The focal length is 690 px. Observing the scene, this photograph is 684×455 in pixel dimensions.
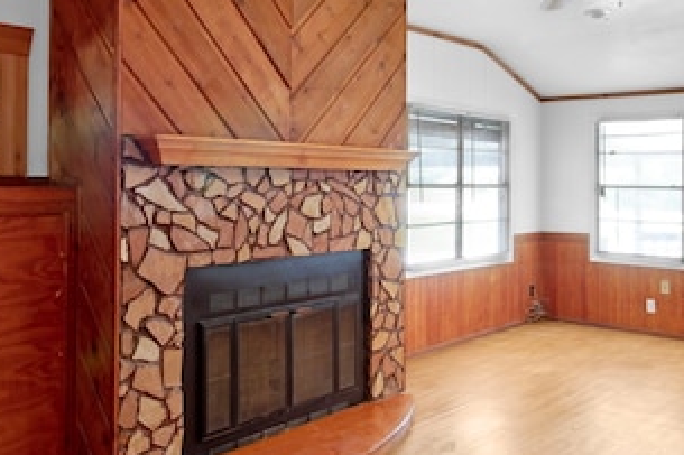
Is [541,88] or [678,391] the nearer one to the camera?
[678,391]

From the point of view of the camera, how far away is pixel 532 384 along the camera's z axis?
4955 millimetres

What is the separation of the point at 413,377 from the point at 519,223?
93.8 inches

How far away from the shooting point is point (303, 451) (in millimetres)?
3449

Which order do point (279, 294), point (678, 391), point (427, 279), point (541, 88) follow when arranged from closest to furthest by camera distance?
point (279, 294), point (678, 391), point (427, 279), point (541, 88)

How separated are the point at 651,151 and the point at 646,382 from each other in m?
2.50

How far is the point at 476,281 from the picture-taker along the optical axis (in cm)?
630

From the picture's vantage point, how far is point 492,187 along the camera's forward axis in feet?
21.3

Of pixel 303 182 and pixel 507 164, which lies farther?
pixel 507 164

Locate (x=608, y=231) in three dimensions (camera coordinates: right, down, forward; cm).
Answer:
(260, 3, 688)

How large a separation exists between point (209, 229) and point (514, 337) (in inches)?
156

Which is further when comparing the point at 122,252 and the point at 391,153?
the point at 391,153

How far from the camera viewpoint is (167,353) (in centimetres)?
313

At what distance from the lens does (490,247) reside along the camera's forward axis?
654cm

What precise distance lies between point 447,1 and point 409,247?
6.39ft

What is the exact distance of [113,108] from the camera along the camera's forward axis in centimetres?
291

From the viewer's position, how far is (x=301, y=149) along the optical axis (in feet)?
11.4

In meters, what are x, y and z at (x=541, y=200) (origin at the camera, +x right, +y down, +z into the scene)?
(2.05, -0.29, 7.20)

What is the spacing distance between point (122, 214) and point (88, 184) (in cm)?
28

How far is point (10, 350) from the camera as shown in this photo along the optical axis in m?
2.99

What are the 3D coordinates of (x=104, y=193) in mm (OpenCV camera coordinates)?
(-1030, -149, 2973)

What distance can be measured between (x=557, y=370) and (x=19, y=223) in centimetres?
396

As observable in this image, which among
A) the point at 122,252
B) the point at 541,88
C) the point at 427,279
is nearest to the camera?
the point at 122,252
